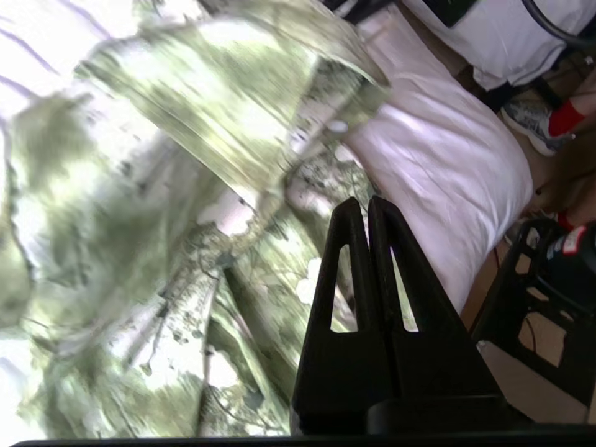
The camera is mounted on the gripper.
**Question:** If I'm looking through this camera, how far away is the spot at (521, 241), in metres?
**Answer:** 0.523

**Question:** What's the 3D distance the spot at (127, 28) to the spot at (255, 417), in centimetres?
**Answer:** 39.3

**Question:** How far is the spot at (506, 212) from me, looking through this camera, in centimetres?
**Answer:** 55.0

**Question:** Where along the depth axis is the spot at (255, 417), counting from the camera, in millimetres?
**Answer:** 341

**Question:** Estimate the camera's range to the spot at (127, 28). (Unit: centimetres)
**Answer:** 42.0

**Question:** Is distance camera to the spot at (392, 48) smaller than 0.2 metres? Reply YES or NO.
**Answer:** NO

